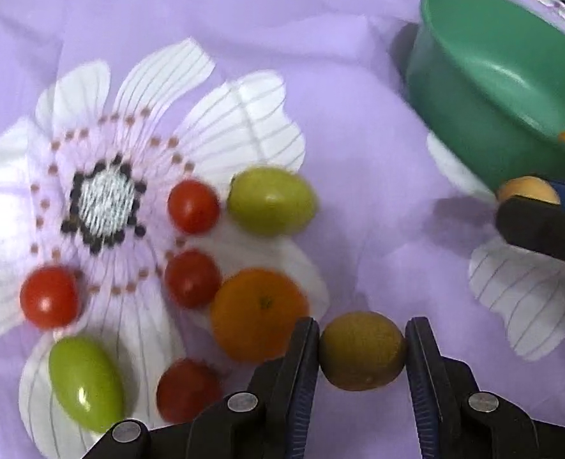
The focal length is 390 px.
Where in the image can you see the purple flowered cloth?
(340, 58)

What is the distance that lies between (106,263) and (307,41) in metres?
0.229

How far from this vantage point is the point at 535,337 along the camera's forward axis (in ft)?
0.551

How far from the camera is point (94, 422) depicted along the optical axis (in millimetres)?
134

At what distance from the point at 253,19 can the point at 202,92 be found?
0.458 feet

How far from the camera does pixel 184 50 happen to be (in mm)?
251

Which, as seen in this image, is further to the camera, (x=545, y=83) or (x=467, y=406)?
(x=545, y=83)

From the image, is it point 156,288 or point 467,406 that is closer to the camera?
point 467,406

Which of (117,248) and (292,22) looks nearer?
(117,248)

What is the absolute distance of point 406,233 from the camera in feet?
0.668

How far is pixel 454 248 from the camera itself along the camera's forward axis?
191mm

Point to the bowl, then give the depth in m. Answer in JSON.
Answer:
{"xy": [494, 70], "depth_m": 0.313}

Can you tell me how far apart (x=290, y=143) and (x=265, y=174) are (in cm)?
4.4

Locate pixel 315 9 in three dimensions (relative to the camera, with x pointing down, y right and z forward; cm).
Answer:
(-20.7, 2.3, 33.2)

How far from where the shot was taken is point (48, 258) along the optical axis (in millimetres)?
183

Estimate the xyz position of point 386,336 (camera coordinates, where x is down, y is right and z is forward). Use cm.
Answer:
(3.1, 3.0, 10.9)

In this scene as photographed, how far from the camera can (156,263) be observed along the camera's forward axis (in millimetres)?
197

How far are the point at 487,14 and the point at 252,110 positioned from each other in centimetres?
23.8

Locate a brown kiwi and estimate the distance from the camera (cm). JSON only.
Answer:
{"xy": [362, 350], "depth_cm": 10.7}

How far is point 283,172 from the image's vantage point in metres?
0.199
